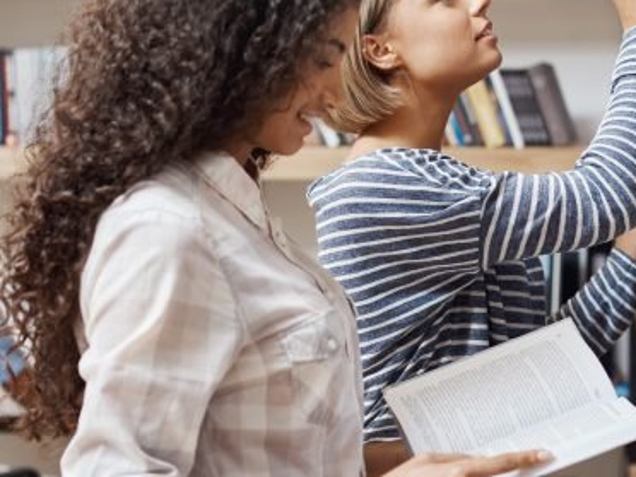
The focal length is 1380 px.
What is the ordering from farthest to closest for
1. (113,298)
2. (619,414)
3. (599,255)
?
(599,255)
(619,414)
(113,298)

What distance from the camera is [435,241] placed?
4.92ft

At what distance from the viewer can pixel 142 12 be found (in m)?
1.19

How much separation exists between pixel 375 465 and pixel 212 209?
16.5 inches

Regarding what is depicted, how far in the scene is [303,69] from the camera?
3.99 feet

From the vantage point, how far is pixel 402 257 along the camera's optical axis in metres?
1.52

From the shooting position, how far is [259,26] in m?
1.18

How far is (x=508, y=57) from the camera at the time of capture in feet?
12.2

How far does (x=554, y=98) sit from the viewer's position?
11.2 ft

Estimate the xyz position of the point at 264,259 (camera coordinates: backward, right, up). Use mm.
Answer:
(-1227, -47, -18)

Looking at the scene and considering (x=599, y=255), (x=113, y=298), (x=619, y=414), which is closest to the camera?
(x=113, y=298)

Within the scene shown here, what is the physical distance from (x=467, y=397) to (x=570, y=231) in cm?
22

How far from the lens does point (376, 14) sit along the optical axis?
1.68 meters

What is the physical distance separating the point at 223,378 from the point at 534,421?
1.20ft

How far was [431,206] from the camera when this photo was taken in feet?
4.89

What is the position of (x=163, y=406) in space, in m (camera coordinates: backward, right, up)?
(-1.12, -0.12, -0.13)

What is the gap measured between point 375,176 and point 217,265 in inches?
15.7

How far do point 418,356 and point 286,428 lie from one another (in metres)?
0.40

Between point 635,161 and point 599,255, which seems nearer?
point 635,161

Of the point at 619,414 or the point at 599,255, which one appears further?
the point at 599,255

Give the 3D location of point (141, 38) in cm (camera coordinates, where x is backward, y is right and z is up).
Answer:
(-118, -15, 17)

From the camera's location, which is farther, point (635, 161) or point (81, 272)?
point (635, 161)

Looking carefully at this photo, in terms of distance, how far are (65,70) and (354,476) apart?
0.46 metres
